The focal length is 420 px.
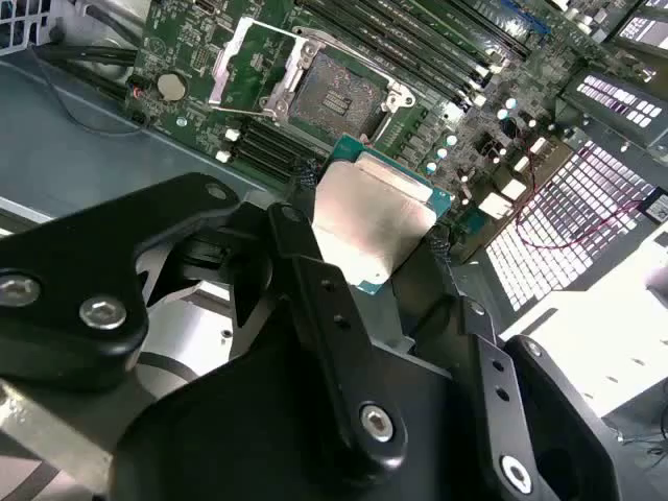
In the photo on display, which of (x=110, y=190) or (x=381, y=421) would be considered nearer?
(x=381, y=421)

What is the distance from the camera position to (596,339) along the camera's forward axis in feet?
1.520

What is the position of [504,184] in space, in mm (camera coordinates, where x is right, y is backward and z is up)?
(136, -326, 51)

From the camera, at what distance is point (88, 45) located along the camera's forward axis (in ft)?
1.016

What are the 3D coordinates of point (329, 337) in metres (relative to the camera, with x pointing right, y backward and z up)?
(-0.001, -0.074, -0.016)

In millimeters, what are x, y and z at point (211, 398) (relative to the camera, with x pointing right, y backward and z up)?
(-18, -62, -23)

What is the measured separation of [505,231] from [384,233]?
0.219 metres

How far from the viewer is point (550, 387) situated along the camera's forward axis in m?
0.098

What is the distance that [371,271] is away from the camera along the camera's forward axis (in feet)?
0.510

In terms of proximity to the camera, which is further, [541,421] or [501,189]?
[501,189]

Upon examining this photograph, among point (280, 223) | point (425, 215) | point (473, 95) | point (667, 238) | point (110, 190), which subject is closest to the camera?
point (280, 223)

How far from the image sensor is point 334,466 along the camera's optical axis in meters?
0.060

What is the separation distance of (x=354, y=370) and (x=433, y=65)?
281mm

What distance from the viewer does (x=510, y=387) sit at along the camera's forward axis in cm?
8.7

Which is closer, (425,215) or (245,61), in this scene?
(425,215)

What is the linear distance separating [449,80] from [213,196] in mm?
255

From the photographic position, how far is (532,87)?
0.304 m

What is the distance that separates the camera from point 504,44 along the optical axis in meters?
0.285

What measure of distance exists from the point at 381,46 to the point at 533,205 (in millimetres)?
163

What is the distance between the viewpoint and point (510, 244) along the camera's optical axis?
1.050 ft

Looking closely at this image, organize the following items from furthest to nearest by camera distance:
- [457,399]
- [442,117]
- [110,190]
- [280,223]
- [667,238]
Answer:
1. [442,117]
2. [110,190]
3. [667,238]
4. [280,223]
5. [457,399]

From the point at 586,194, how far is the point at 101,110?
35.4 centimetres

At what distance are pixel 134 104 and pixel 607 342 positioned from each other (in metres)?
0.535
